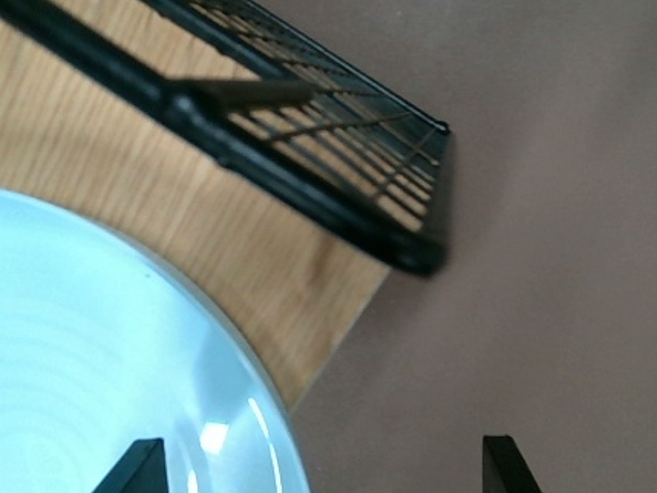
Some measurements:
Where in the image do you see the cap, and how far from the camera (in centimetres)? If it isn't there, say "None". None
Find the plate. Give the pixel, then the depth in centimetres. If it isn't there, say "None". (x=25, y=357), 17 cm
